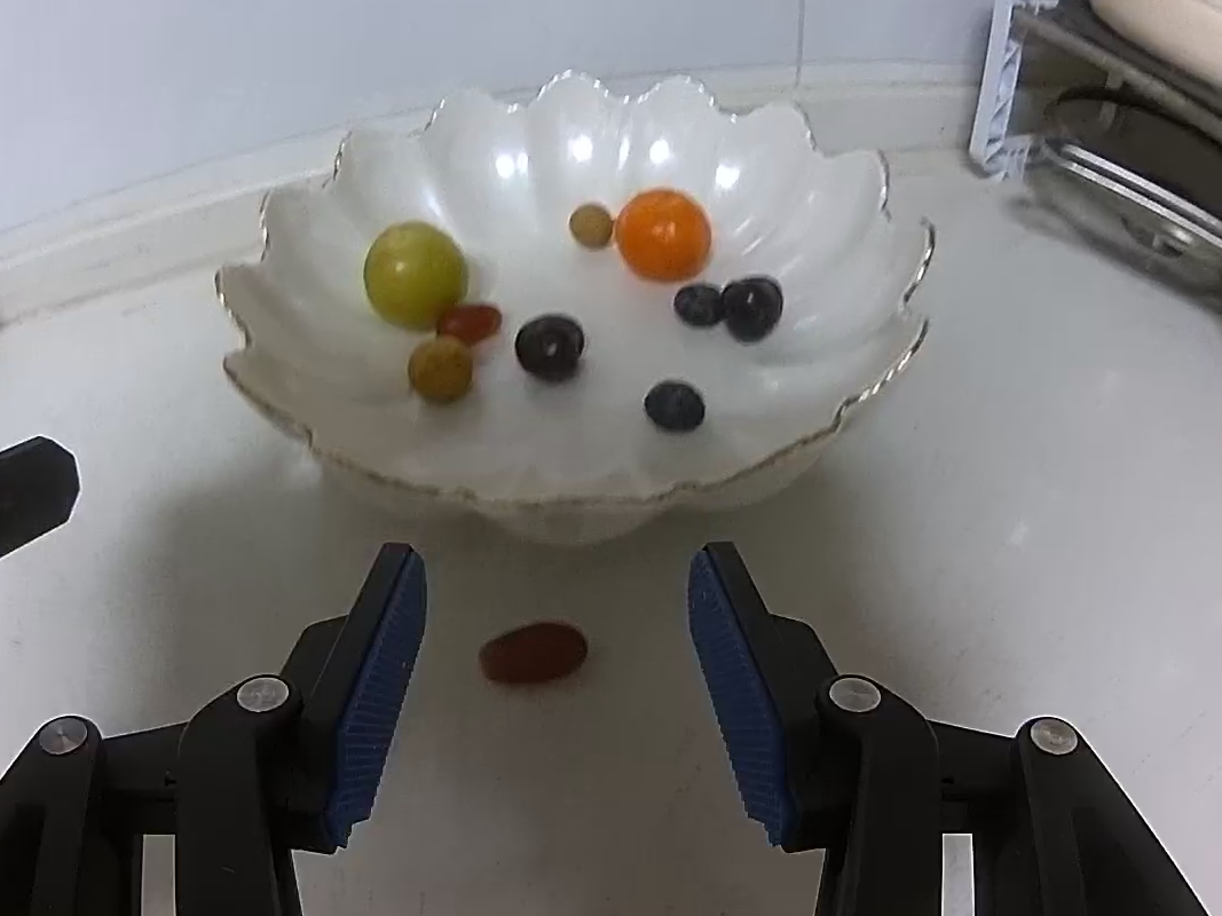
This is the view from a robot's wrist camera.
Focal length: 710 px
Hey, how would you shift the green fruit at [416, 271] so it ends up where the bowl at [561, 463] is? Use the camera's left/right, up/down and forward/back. right: 2.4 inches, then down: 3.0 inches, then back: 1.6 inches
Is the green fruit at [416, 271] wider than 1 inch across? yes
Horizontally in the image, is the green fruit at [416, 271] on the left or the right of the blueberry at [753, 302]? left
